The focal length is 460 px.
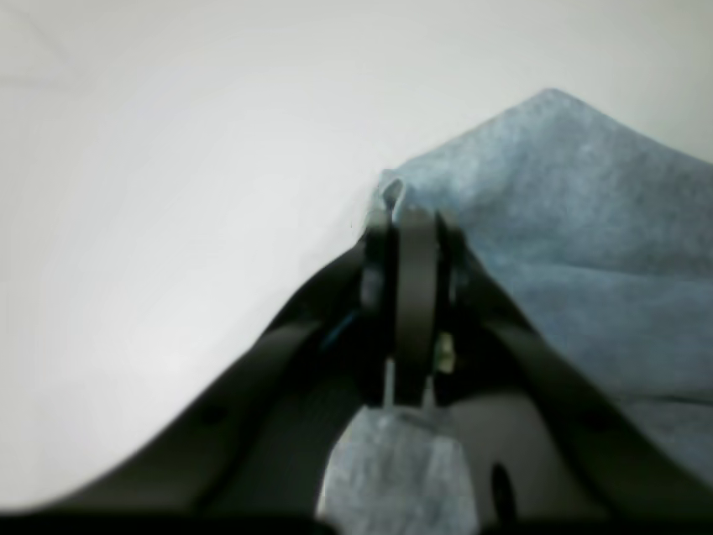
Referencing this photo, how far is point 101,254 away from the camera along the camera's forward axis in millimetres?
227

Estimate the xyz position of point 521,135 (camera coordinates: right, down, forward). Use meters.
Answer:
(0.074, -0.059, 0.196)

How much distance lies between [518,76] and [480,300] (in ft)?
0.543

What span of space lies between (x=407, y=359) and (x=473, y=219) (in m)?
0.104

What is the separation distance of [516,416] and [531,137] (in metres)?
0.160

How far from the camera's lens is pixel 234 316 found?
21.6 centimetres

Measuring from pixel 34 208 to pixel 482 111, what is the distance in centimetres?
21.6

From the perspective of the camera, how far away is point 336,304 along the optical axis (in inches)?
3.54

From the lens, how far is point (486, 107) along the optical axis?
0.688ft

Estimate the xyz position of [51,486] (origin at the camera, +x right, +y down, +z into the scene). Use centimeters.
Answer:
(-13.2, 9.6, 21.6)

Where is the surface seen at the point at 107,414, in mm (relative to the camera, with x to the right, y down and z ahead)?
(-109, 65, 217)

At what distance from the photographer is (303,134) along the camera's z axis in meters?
0.221

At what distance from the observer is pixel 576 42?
0.209 m

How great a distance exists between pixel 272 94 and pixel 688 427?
236 mm

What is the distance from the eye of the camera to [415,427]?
19.1cm

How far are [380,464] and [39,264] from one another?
181 millimetres

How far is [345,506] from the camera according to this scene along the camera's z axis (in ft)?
0.634

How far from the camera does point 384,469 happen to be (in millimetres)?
191
